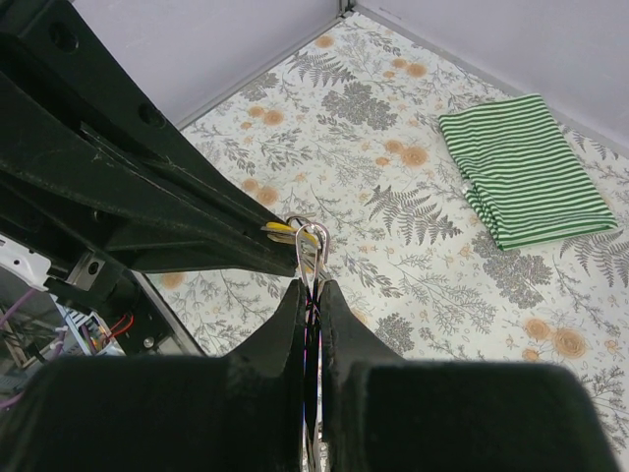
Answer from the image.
which is nearer, the surface at (217, 141) or the surface at (384, 328)
Options: the surface at (217, 141) | the surface at (384, 328)
Answer: the surface at (384, 328)
Ranking the surface at (231, 84) and the surface at (271, 257) by distance from the camera, which comes out farther?
Options: the surface at (231, 84) | the surface at (271, 257)
Answer: the surface at (231, 84)
Depth estimate for the surface at (494, 276), please.
Options: 0.262 m | 0.123 m | 0.558 m
Answer: 0.558 m
Give me the depth of the surface at (351, 62).
Options: 0.795 m | 0.402 m
Answer: 0.795 m
What's the z-distance of the surface at (423, 87) from the camera?
Options: 1.578 m | 0.745 m | 3.341 m | 7.074 m
Answer: 0.745 m
